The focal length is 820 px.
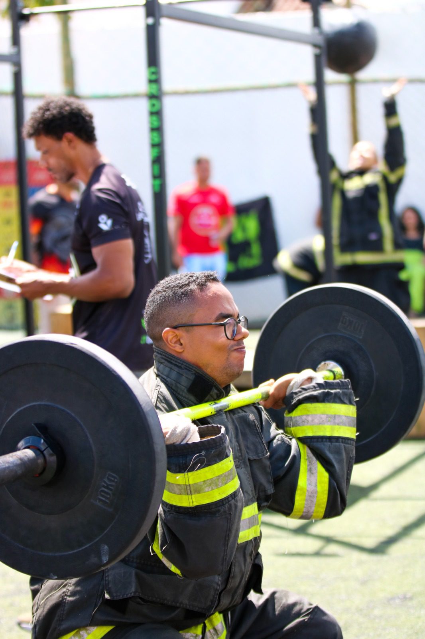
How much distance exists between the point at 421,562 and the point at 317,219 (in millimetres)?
5928

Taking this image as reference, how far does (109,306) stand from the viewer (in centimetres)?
334

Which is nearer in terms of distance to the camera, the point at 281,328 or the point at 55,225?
the point at 281,328

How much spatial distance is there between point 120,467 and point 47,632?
61 cm

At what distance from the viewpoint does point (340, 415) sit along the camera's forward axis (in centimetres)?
211

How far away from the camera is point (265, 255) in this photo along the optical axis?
911 centimetres

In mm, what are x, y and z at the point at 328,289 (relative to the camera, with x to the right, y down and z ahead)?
(350, -90, 2457)

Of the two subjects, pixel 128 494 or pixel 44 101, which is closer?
pixel 128 494

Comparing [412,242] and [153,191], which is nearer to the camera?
[153,191]

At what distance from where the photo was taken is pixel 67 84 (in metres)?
8.82

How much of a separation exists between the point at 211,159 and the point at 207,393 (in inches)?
310

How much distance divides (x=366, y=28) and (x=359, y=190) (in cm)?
169

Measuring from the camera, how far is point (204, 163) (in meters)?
8.25

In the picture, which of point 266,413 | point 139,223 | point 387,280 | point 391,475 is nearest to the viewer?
point 266,413

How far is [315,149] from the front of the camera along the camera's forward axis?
532cm

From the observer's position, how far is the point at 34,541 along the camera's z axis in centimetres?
172

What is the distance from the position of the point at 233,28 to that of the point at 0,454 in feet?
8.52

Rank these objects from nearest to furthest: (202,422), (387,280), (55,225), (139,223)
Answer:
1. (202,422)
2. (139,223)
3. (387,280)
4. (55,225)

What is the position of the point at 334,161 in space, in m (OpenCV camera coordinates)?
(0.88, -1.14, 5.87)

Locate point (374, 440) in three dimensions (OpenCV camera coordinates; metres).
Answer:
(0.48, 0.36, 2.41)

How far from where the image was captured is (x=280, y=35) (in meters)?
4.05

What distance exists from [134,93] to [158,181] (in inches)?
167

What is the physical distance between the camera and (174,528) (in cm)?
173
